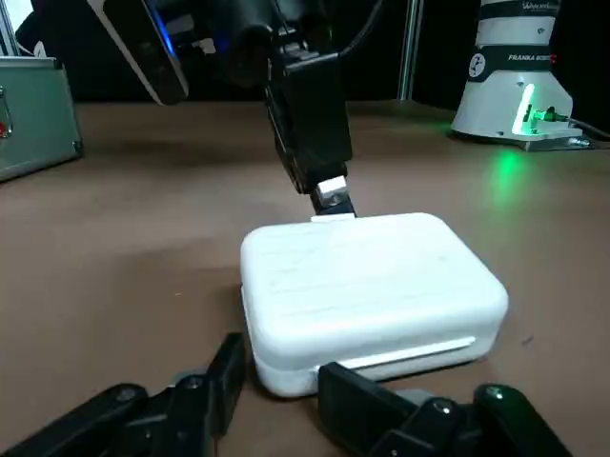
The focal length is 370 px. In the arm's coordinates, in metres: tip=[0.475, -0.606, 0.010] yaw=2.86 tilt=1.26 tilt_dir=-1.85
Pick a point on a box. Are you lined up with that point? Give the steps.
Box: pixel (372, 296)
Going straight down, the gripper lands at: (287, 353)
Error right in the image ≈ 0.033 m
Error up in the image ≈ 0.000 m
Image right, in the arm's axes = (cos(yaw), sin(yaw)) = (cos(2.86), sin(2.86)) = (-0.961, 0.278)
Image up, in the arm's axes = (-sin(yaw), cos(yaw)) = (-0.278, -0.961)
Move = error right × image right + error up × image up = 0.033 × (-0.961, 0.278) + 0.000 × (-0.278, -0.961) = (-0.032, 0.009) m
Target = tip + move = (0.475, -0.606) + (-0.032, 0.009) = (0.443, -0.597) m
Length of the move = √((-0.032)² + 0.009²) = 0.033 m
Lined up (within 0.02 m)? 0.033 ≥ 0.02, so no
